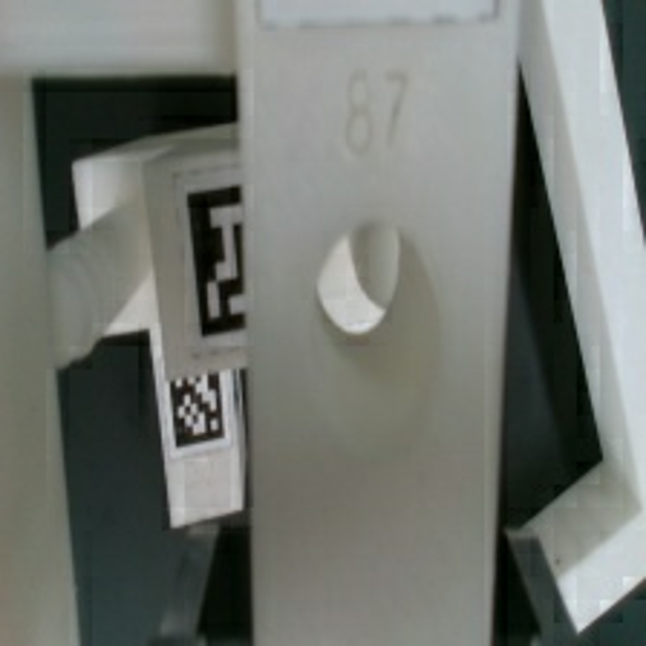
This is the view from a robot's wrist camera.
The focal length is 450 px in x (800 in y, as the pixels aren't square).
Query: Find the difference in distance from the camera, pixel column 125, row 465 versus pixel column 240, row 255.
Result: 0.115m
